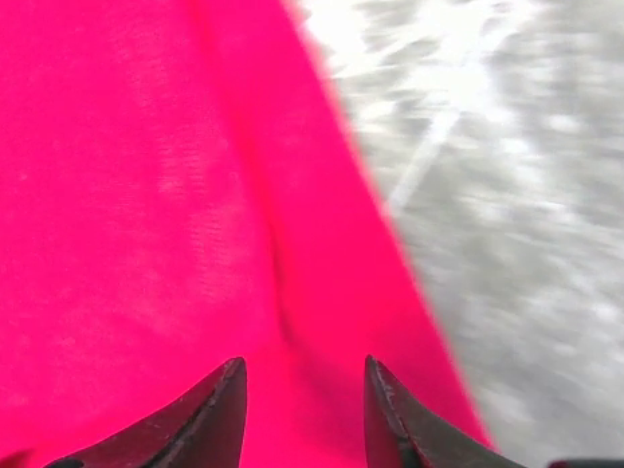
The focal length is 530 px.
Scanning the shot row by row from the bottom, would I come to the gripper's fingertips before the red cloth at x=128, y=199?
Yes.
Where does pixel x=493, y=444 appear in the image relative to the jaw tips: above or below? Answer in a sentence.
In the image, pixel x=493, y=444 is below the jaw tips.
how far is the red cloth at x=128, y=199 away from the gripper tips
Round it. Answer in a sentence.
The distance separating the red cloth from the fingertips is 8 centimeters.
